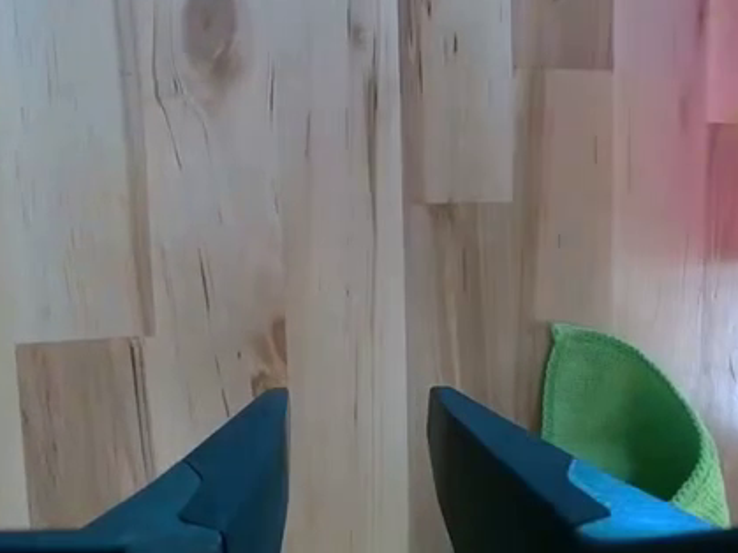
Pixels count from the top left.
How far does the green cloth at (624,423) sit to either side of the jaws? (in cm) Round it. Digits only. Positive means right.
+11
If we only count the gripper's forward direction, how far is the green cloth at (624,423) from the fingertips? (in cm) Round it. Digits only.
10
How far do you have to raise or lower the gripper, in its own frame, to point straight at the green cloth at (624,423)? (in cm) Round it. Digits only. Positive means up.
-6
